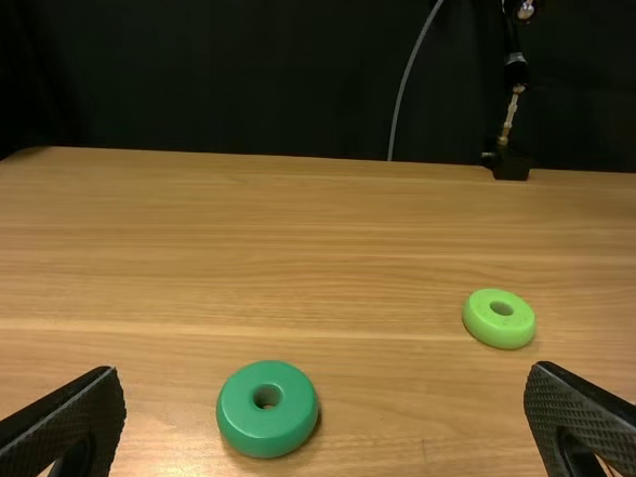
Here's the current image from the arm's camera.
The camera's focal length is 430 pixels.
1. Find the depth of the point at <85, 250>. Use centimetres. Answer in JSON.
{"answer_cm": 38.6}
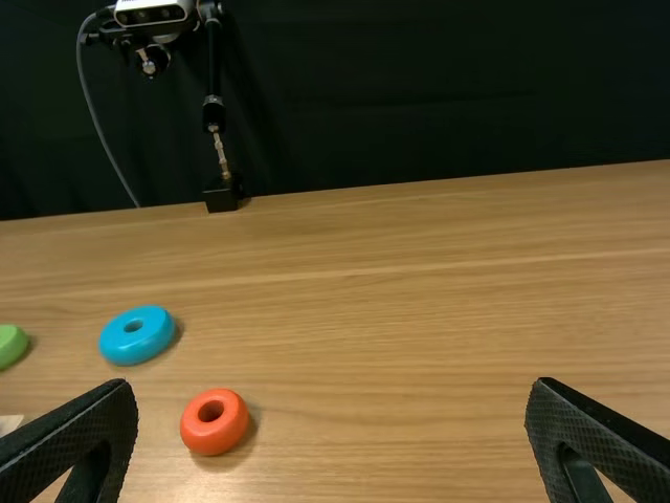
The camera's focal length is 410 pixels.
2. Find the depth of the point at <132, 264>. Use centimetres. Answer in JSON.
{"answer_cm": 49.9}
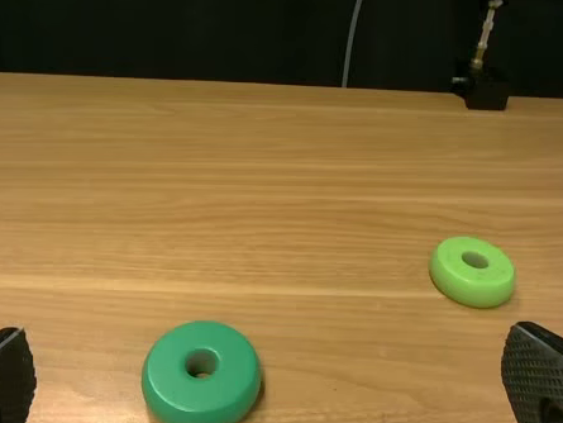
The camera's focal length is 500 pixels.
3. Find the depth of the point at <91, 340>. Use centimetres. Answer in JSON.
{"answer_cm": 27.3}
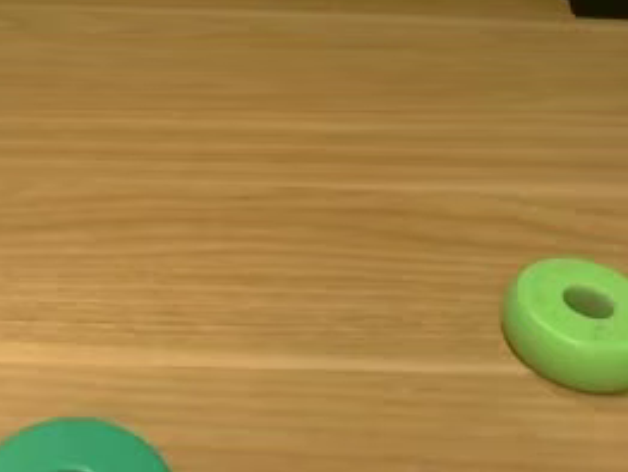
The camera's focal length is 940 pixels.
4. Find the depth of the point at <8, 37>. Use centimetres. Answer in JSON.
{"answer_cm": 48.6}
